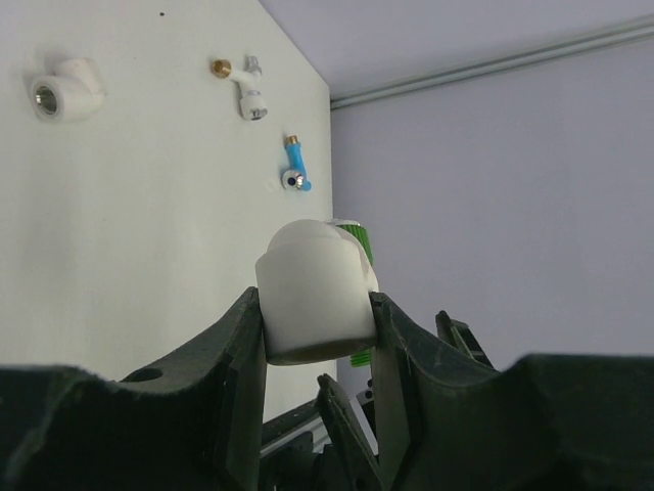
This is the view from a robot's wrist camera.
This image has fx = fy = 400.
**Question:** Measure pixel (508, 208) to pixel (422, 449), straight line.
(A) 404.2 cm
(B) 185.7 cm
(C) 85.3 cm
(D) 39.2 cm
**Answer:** (C)

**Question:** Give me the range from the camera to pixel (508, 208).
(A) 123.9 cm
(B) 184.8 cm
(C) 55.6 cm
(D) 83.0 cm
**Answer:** (D)

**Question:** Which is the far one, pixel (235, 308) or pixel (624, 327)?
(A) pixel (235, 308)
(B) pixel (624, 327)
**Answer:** (B)

